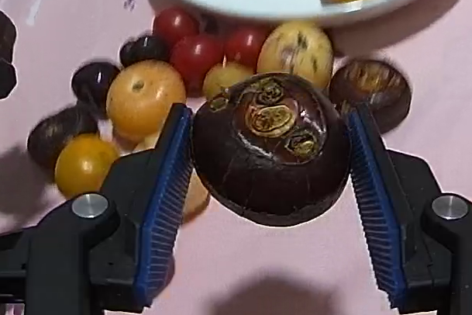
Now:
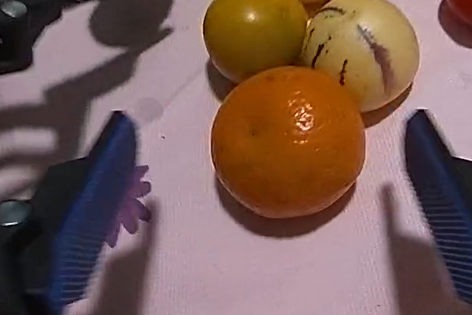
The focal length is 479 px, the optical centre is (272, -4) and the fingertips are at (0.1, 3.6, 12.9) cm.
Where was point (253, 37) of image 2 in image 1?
[86, 181]
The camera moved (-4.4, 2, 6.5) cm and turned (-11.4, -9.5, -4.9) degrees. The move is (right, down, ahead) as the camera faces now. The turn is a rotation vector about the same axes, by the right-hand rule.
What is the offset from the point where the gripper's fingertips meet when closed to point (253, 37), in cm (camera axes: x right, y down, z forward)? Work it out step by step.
Same point in image 1: (86, 181)
Lens distortion: too large to triangulate
Depth: about 15.9 cm
Right of the camera = (x - centre x) * depth / focal length = (253 - 272) * 15.9 / 479 = -0.6 cm
Down from the camera = (y - centre y) * depth / focal length = (37 - (-4)) * 15.9 / 479 = 1.4 cm
Offset = (right, down, depth) - fingertips = (-0.6, 1.4, 15.9) - (0.1, 3.6, 12.9) = (-0.7, -2.2, 3.0) cm
Between the fingers? no
